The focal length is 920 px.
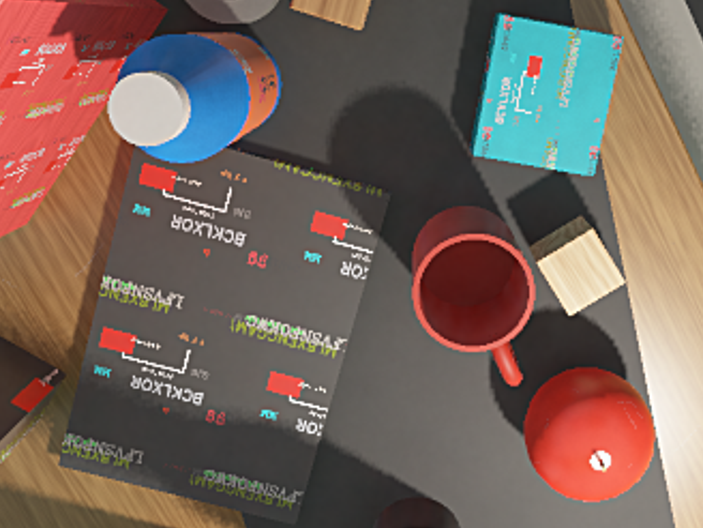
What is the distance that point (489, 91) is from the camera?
0.52 meters

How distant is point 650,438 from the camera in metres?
0.53

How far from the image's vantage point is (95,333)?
23.17 inches

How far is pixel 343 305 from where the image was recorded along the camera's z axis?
22.59 inches

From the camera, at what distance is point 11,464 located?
24.64 inches

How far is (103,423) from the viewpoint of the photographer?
60.3cm

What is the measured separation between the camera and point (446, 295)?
574 millimetres
